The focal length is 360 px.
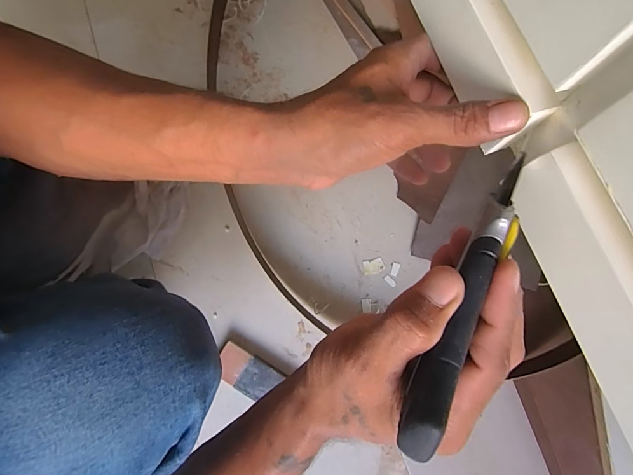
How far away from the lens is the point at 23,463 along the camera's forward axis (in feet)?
0.630

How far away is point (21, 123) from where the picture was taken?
9.03 inches

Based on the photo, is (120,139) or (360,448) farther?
(360,448)

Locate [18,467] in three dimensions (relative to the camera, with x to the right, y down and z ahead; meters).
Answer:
(-0.145, 0.111, 0.192)

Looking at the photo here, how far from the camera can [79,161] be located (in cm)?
24.9

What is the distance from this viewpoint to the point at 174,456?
0.815 feet

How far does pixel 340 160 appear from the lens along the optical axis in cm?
20.4

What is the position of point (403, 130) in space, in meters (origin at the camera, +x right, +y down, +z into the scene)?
(0.048, -0.059, 0.192)

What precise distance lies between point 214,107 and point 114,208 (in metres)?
0.451

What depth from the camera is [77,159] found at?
24.6 centimetres

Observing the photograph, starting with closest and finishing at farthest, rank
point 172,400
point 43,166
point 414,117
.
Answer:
point 414,117
point 172,400
point 43,166

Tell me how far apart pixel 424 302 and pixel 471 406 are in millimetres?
59

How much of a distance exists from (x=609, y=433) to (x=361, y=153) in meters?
0.595

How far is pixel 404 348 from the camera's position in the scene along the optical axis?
16.6 cm

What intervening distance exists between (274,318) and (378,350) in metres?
0.437

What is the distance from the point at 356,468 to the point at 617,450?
37.1 centimetres

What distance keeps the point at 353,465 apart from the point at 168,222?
48.5 centimetres

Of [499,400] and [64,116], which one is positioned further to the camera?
[499,400]

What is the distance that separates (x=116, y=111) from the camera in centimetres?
22.2

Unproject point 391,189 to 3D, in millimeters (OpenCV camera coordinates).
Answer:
(133, -85, 623)

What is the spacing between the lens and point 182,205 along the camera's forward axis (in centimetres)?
62.4

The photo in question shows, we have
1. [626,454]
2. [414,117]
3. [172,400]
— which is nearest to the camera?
[414,117]

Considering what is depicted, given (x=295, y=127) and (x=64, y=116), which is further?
(x=64, y=116)
